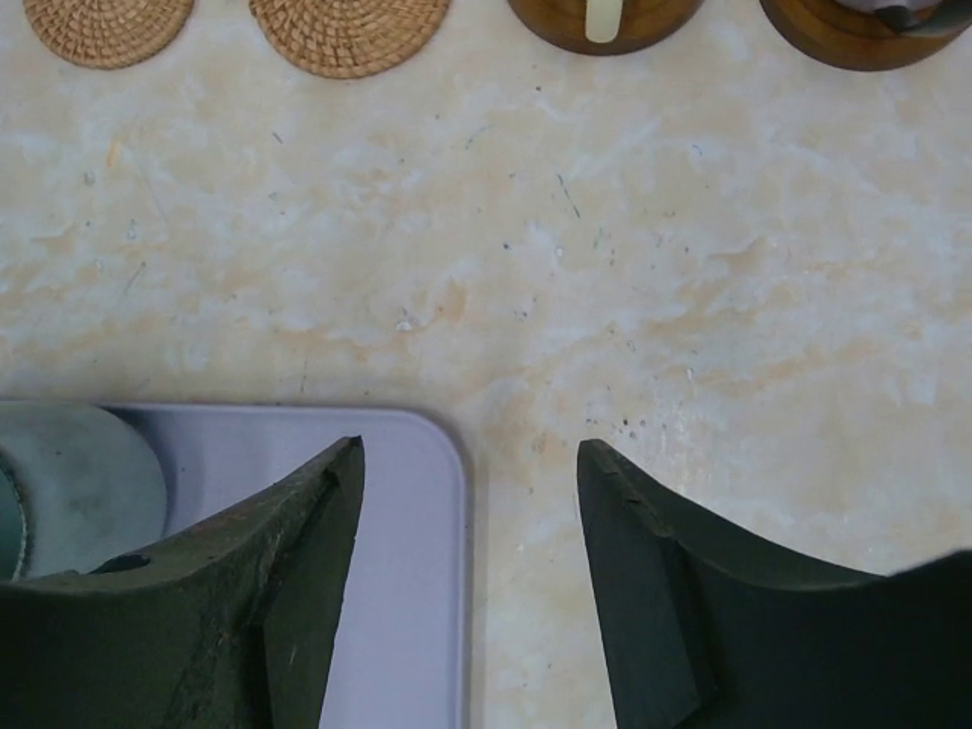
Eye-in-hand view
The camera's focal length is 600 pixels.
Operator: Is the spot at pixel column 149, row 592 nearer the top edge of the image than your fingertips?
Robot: No
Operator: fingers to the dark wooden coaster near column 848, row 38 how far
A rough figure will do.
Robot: Approximately 11in
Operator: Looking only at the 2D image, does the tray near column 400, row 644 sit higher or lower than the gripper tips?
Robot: Lower
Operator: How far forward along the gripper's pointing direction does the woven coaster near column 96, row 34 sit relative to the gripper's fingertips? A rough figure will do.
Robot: Approximately 10in
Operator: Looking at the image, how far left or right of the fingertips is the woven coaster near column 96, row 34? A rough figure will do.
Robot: Left: 8in
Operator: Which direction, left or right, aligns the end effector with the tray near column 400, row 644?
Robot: Left
